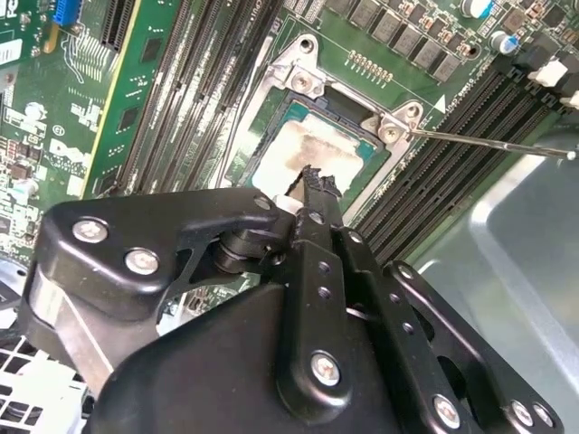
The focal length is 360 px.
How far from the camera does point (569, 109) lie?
0.15m

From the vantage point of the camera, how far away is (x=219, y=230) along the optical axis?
0.10 meters

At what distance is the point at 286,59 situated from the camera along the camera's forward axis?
0.15 m

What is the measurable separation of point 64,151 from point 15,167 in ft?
0.08

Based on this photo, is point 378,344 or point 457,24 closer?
point 378,344

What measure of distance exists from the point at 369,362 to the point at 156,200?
63 mm

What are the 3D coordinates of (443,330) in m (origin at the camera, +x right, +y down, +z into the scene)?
(0.045, 0.033, 0.102)

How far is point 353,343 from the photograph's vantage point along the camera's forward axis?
0.08 m

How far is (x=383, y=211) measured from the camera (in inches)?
7.48

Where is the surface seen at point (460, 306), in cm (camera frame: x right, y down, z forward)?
(8.5, 4.5, 17.6)

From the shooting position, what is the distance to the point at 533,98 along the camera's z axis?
0.511 feet

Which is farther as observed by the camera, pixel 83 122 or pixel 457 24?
pixel 83 122

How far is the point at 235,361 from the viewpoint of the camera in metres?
0.06

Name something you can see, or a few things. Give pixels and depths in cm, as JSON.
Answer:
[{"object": "cpu", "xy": [294, 155], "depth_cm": 16.6}]

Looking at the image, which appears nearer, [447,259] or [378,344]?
[378,344]

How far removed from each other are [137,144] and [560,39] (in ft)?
0.61

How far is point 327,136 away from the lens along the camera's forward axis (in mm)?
161

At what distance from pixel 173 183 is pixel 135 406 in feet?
0.47
